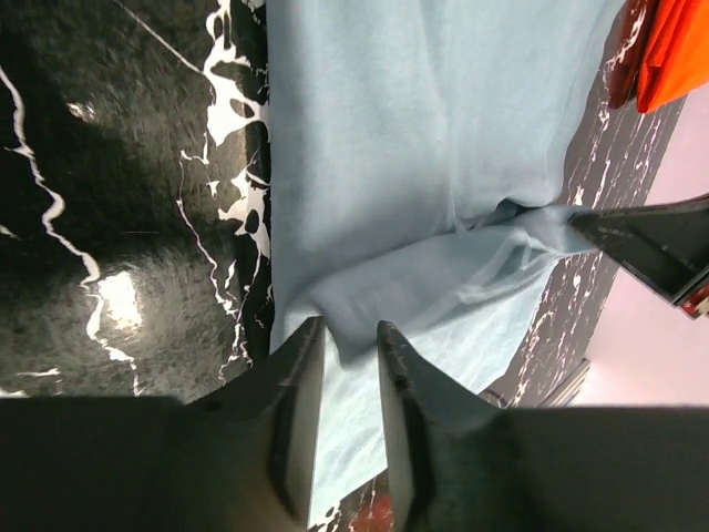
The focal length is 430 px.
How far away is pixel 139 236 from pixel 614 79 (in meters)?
0.385

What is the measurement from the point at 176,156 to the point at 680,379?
2.730 ft

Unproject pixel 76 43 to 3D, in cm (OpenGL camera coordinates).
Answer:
(-7.3, 5.9, -11.2)

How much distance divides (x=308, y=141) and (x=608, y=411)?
0.485 feet

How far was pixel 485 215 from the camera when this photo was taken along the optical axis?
10.43 inches

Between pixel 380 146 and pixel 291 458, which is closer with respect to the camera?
pixel 291 458

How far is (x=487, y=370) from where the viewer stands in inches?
14.66

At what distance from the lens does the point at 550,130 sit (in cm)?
28.4

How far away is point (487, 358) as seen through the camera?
35.9 cm

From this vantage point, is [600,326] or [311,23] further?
[600,326]

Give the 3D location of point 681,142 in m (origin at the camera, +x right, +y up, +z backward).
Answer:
(0.440, 0.172, -0.577)

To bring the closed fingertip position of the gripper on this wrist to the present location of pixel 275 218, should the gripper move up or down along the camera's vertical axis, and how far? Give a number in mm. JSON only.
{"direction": "up", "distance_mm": 40}

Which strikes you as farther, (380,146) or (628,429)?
(380,146)

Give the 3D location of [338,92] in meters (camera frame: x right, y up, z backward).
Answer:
(-0.007, 0.069, -0.167)

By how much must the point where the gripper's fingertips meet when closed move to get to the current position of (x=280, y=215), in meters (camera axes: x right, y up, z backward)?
(-0.028, 0.041, -0.024)

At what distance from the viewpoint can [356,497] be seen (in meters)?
0.338

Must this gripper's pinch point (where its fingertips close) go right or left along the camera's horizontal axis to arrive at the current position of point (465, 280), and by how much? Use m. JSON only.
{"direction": "right", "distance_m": 0.060}

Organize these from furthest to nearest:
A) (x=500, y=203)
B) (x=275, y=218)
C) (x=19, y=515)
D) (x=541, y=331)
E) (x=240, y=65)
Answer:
(x=541, y=331) > (x=500, y=203) > (x=275, y=218) > (x=240, y=65) > (x=19, y=515)

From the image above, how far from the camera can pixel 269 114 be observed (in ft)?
0.515

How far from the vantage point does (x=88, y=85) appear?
0.117m

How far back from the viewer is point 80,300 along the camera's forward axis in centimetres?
13.8

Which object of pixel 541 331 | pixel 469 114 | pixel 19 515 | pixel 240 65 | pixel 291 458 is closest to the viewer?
pixel 19 515

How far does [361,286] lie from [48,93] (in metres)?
0.129

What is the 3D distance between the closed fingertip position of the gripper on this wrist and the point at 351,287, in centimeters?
4.4

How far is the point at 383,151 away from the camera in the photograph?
0.614 ft

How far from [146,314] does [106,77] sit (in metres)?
0.079

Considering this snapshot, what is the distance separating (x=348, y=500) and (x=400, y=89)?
0.296m
